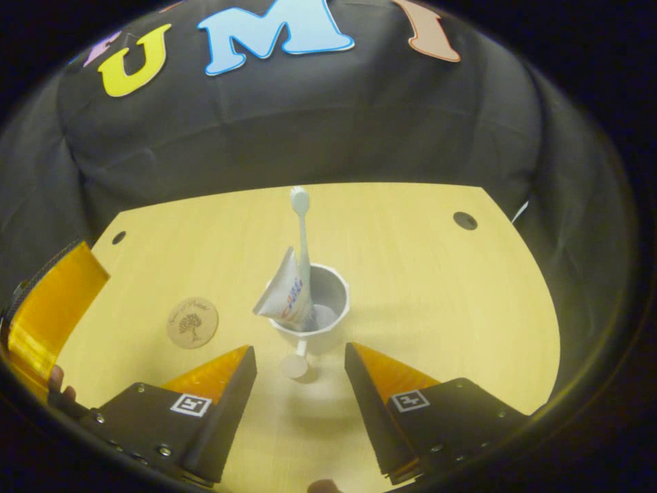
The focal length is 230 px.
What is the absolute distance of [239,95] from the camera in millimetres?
359

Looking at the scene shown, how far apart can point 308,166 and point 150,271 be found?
44.9 centimetres

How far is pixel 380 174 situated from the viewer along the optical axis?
52.6 centimetres

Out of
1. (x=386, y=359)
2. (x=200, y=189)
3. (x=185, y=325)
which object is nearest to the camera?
(x=386, y=359)

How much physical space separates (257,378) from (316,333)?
132 mm

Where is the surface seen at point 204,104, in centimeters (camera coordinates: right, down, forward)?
(-28.2, -40.3, 36.2)

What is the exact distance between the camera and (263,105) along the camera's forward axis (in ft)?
1.268

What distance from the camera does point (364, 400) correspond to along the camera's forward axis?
0.091 meters

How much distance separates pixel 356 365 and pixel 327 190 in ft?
1.337

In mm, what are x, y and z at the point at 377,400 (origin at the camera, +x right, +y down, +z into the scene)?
(27, 81, 77)

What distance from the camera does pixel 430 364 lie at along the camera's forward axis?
0.211 meters

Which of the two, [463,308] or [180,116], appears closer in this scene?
[463,308]

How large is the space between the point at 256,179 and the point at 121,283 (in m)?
0.445

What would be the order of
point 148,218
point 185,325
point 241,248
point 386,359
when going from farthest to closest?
point 148,218
point 241,248
point 185,325
point 386,359

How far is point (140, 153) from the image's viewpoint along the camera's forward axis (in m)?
0.423

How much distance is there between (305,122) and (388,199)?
27.0cm

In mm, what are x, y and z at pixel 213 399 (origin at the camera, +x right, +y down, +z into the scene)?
(-49, 78, 65)

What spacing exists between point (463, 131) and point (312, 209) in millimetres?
460

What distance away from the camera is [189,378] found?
0.078 metres

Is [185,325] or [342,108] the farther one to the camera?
[342,108]

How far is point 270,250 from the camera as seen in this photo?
0.349 metres

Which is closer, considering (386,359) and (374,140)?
(386,359)

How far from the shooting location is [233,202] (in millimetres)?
457
